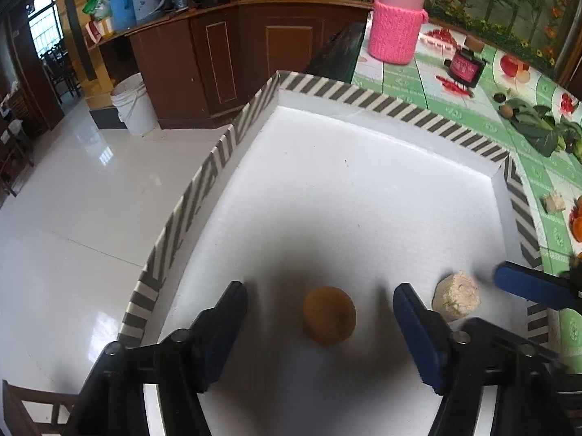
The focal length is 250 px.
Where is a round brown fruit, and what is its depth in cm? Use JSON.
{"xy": [329, 321], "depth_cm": 10.7}
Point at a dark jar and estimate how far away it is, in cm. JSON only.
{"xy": [464, 66], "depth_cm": 29.9}
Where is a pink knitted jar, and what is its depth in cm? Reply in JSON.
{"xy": [398, 29], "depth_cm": 27.0}
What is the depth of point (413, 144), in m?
0.204
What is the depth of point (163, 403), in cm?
4.4
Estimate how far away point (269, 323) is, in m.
0.120
